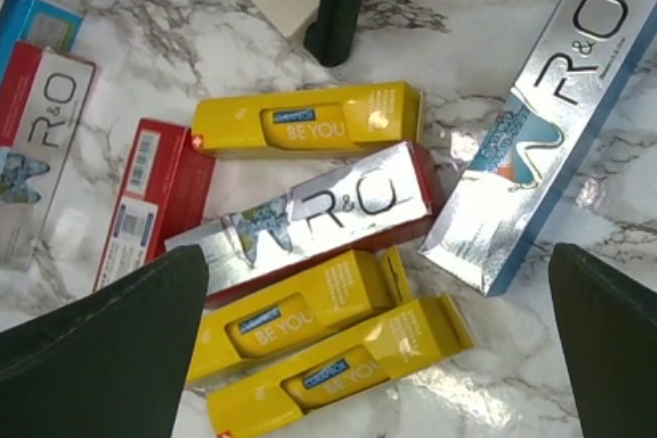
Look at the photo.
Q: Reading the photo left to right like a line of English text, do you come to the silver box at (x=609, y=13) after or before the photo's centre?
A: after
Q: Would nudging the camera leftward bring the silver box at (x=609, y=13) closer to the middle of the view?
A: no
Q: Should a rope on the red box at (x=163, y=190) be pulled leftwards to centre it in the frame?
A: no
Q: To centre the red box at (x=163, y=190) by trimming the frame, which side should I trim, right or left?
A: right
